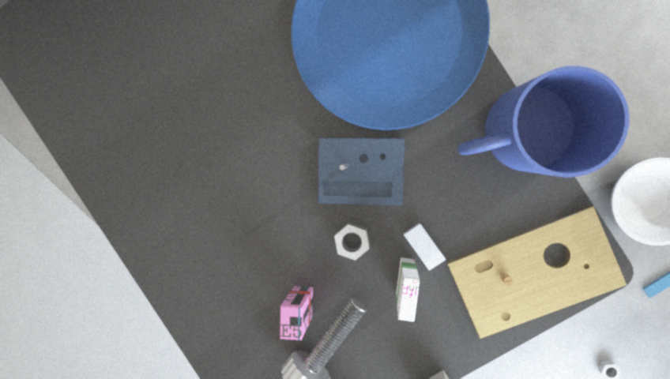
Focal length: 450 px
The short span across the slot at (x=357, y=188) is 1.5 centimeters.
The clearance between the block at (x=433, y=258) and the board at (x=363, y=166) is 2.6 centimeters.
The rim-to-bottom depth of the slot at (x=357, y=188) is 0.4 centimeters.
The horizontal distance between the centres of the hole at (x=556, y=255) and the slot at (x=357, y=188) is 20.5 centimeters.
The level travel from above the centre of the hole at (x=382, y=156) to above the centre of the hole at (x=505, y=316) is 20.1 centimeters.
